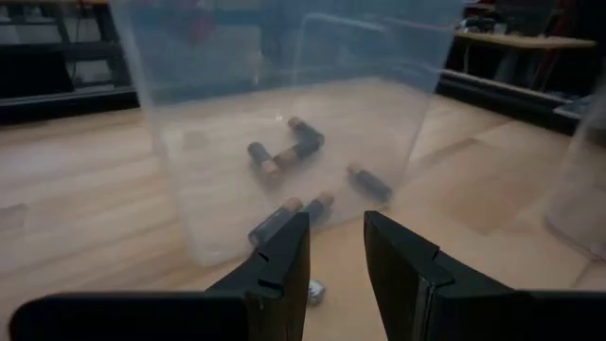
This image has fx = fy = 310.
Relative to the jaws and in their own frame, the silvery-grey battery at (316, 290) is 0.4 centimetres left, 5.2 centimetres down and 2.8 centimetres forward.
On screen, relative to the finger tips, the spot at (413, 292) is lower.
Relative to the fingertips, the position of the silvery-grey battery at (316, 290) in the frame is lower.
